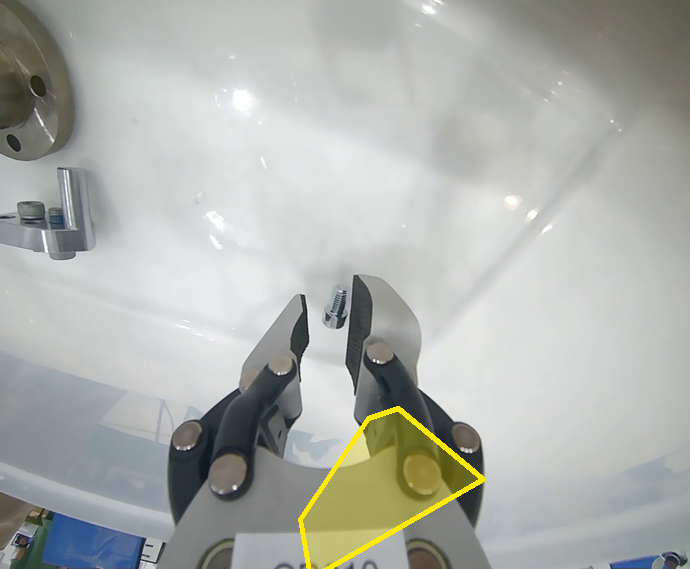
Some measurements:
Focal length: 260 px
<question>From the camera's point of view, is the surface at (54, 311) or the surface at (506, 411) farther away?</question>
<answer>surface at (506, 411)</answer>
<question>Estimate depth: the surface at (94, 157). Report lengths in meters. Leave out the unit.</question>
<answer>0.105</answer>
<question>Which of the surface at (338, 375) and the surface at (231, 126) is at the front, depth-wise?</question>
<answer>surface at (231, 126)</answer>
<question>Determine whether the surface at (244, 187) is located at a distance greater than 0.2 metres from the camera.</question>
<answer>no</answer>
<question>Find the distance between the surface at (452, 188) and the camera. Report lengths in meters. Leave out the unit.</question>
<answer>0.118</answer>
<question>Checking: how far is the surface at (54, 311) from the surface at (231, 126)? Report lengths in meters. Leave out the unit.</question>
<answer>0.184</answer>
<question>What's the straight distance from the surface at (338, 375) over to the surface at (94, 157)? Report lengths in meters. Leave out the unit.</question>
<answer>0.184</answer>
